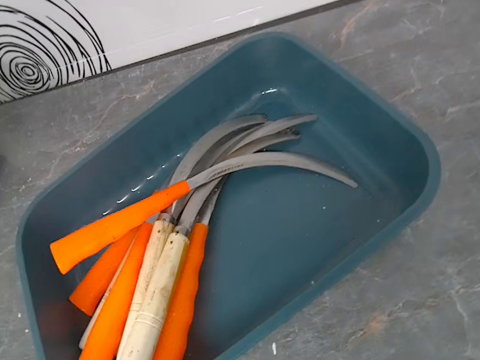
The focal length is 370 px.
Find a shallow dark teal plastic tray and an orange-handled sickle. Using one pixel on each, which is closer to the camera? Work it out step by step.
Shallow dark teal plastic tray: pixel (297, 228), depth ≈ 35.5 cm
Orange-handled sickle: pixel (101, 345), depth ≈ 31.9 cm
Depths: 31.9 < 35.5
Closer to the camera: orange-handled sickle
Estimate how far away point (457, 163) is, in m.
0.33
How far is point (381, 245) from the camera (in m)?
0.26
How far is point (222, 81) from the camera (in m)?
0.41
